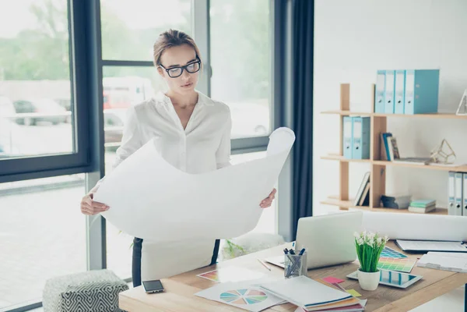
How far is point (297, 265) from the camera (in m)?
2.27
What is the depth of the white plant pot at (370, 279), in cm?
216.0
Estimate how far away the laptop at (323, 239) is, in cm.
243.4
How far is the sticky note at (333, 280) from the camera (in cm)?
227.5
